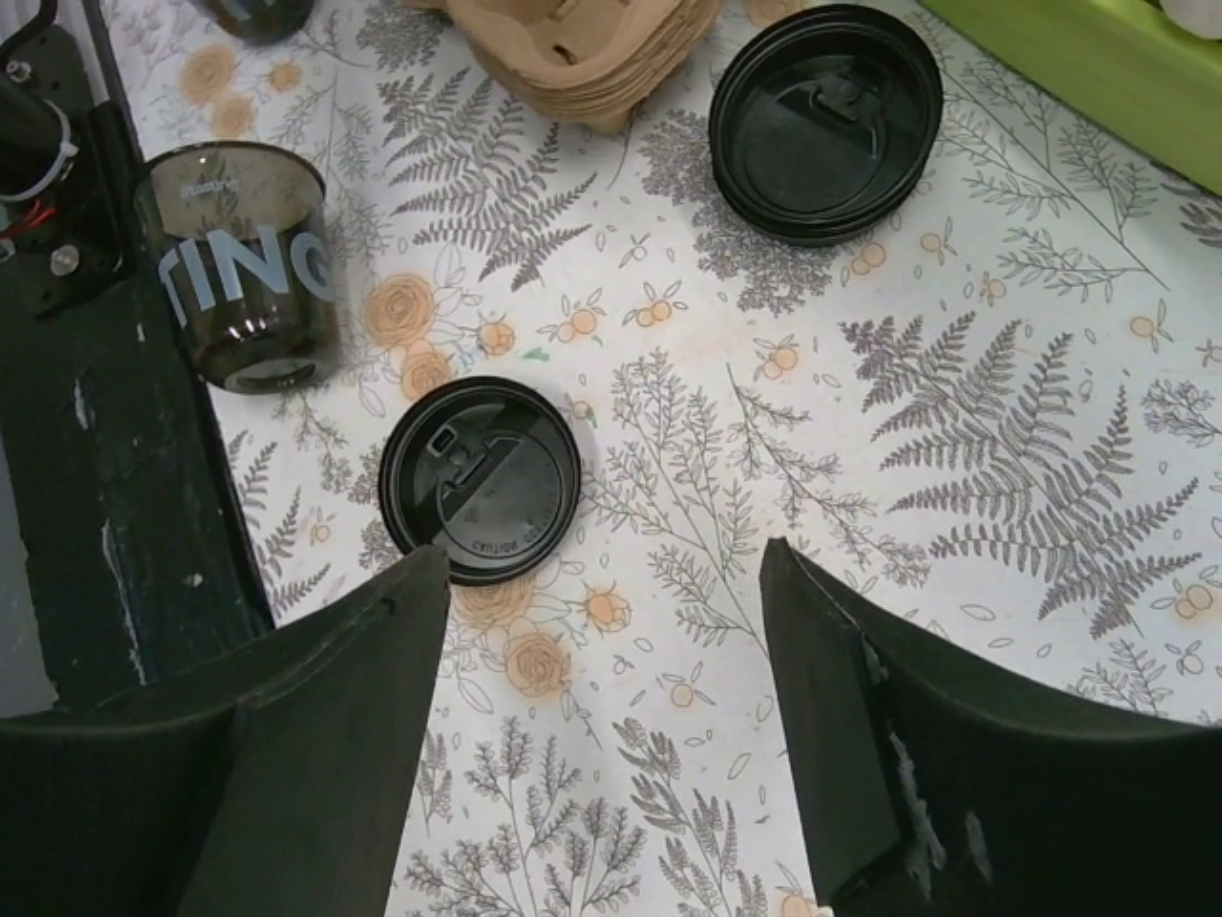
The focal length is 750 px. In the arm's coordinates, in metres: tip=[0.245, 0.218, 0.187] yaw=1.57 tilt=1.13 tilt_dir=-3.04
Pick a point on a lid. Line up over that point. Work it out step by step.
Lid: at (482, 463)
Going straight down, the gripper lands at: (703, 611)
Offset right in the picture ≈ -0.097 m
Offset up in the picture ≈ 0.067 m
Picture right, in the arm's axes = (cos(yaw), sin(yaw)) = (cos(1.57), sin(1.57)) = (0.001, 1.000)
Picture up, in the arm's axes = (-sin(yaw), cos(yaw)) = (-1.000, 0.001)
Move = offset right × picture right + offset up × picture up = -0.097 × (0.001, 1.000) + 0.067 × (-1.000, 0.001) = (-0.067, -0.097) m
New position = tip + move = (0.245, 0.218) + (-0.067, -0.097) = (0.178, 0.121) m
Length of the move = √((-0.067)² + (-0.097)²) = 0.118 m
Lined up before moving (within 0.02 m)? 0.118 ≥ 0.02, so no
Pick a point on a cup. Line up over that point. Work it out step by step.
Cup: at (231, 211)
Going straight down, the gripper lands at: (703, 611)
Offset right in the picture ≈ -0.191 m
Offset up in the picture ≈ 0.169 m
Picture right, in the arm's axes = (cos(yaw), sin(yaw)) = (cos(1.57), sin(1.57)) = (0.001, 1.000)
Picture up, in the arm's axes = (-sin(yaw), cos(yaw)) = (-1.000, 0.001)
Move = offset right × picture right + offset up × picture up = -0.191 × (0.001, 1.000) + 0.169 × (-1.000, 0.001) = (-0.169, -0.191) m
New position = tip + move = (0.245, 0.218) + (-0.169, -0.191) = (0.076, 0.027) m
Length of the move = √((-0.169)² + (-0.191)²) = 0.255 m
Lined up before moving (within 0.02 m)? 0.255 ≥ 0.02, so no
